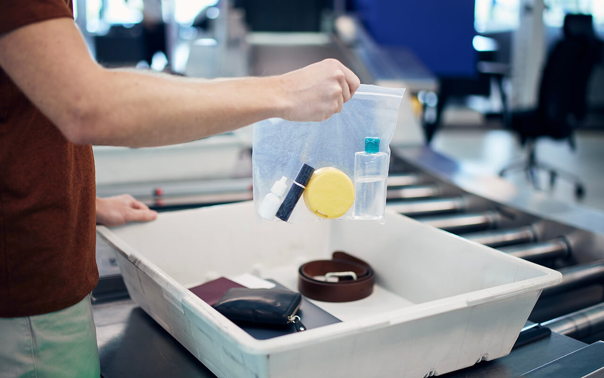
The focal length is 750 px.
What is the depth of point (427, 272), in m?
1.289
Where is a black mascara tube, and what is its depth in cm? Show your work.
Pixel: (295, 192)
Edge pixels: (281, 219), (309, 166)
Span in the image = √((309 − 281)² + (219 − 166)²) = 60 px
Physical span ≈ 8.7 cm
Distance = focal length × physical span / span in the image = 750 × 8.7 / 60 = 108.7 cm
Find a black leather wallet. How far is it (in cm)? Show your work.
Pixel: (261, 306)
Edge pixels: (217, 302), (297, 309)
Span in the image = √((297 − 217)² + (309 − 302)²) = 80 px
Physical span ≈ 12.0 cm
Distance = focal length × physical span / span in the image = 750 × 12.0 / 80 = 112.5 cm
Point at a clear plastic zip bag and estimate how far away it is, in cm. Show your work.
Pixel: (327, 161)
Edge pixels: (254, 204), (404, 91)
Span in the image = √((404 − 254)² + (204 − 91)²) = 188 px
Physical span ≈ 27.4 cm
Distance = focal length × physical span / span in the image = 750 × 27.4 / 188 = 109.3 cm
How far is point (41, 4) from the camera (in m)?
0.795
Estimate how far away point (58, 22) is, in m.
0.805
